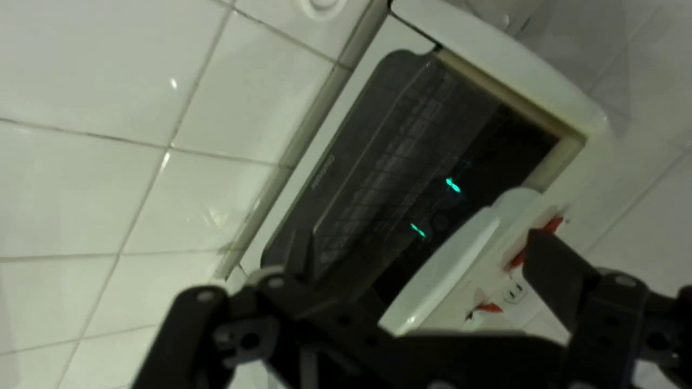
[INFO] 3D distance between the spot at pixel (397, 107) and the spot at pixel (575, 71): 31 cm
[INFO] 3D distance between the spot at pixel (253, 67) and the spot at pixel (283, 127): 7 cm
[INFO] 3D distance between the spot at pixel (106, 300) and the spot at pixel (95, 117): 19 cm
[INFO] sensor-to-spot at pixel (253, 67) distance: 30 cm
